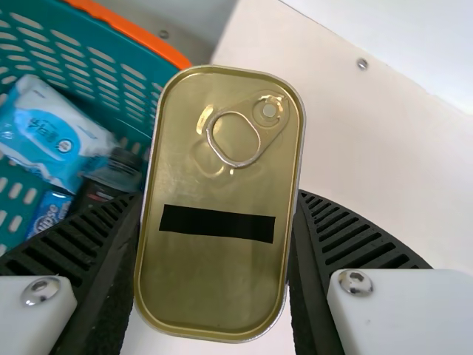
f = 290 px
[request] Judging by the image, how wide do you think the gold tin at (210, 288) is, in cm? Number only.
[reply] 5.8
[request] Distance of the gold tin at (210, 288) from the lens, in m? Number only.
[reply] 0.109
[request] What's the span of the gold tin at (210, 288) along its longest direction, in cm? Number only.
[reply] 10.6
